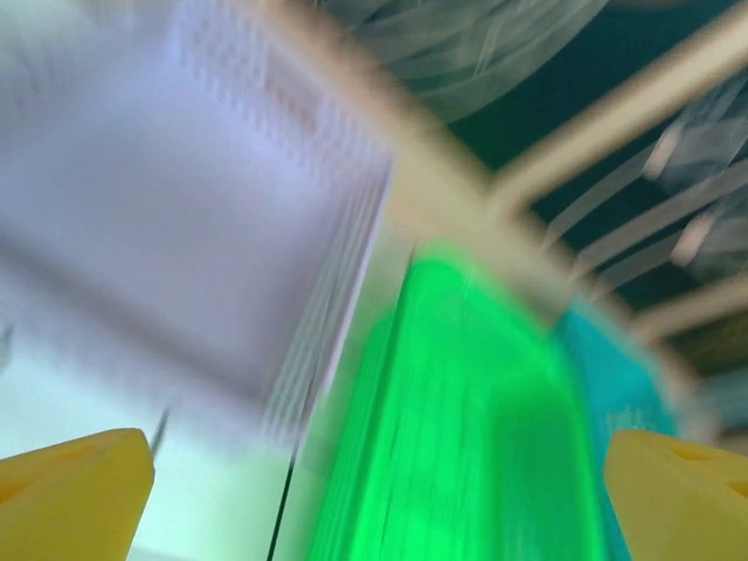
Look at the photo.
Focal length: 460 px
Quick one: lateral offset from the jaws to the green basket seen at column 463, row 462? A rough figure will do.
Right by 0.09 metres.
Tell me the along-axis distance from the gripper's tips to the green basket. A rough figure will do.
0.28 metres.
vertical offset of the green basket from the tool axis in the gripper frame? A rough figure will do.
Down by 0.31 metres.
